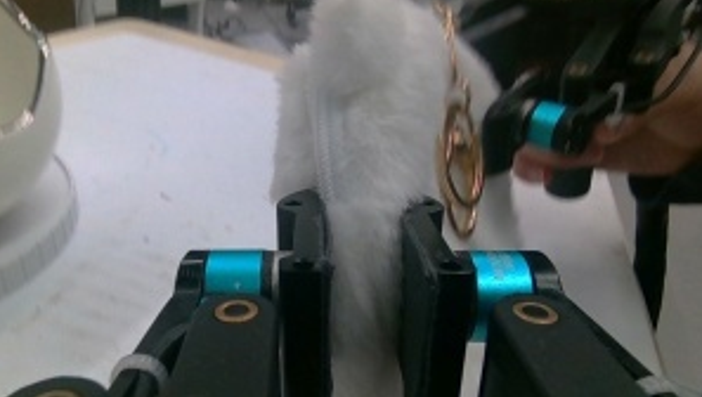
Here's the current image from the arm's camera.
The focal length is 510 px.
The camera sees pixel 322,350 at a depth of 8 cm.
In this image, the depth of pixel 629,164 is roughly 30 cm.
The camera sees pixel 41,350 at a depth of 18 cm.
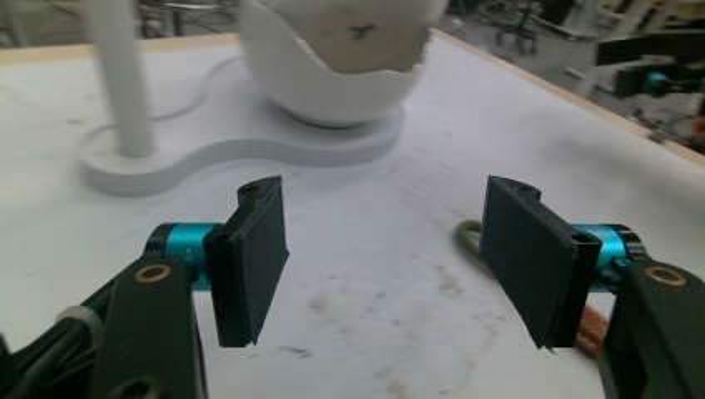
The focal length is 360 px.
The camera sees pixel 143,270 at a depth of 7 cm.
In this image, the depth of pixel 373,290 is roughly 19 cm.
The camera sees pixel 90,117 at a depth of 24 cm.
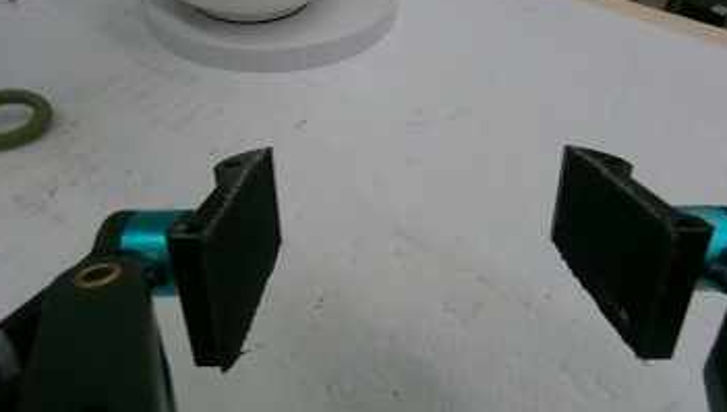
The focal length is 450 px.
The camera sees pixel 723,174 at a depth of 21 cm.
In this image, the depth of pixel 141,164 is roughly 21 cm.
The camera sees pixel 541,98 at a depth of 25 cm.
